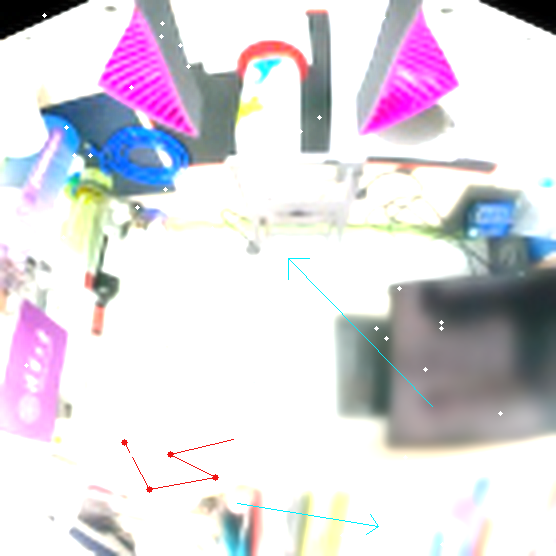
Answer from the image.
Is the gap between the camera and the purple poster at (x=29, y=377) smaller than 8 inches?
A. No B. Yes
A.
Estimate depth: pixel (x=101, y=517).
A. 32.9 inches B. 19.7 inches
B.
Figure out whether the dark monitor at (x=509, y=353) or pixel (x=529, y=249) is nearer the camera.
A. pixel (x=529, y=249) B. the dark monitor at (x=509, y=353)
B.
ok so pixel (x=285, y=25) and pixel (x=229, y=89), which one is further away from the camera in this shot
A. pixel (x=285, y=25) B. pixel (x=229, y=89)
B.
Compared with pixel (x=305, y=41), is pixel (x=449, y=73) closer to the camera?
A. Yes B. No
A.
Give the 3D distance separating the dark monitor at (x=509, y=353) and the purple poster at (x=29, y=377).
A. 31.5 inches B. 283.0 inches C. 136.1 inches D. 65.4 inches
A.
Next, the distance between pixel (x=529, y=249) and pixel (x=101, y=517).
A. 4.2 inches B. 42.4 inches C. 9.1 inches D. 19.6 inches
B.
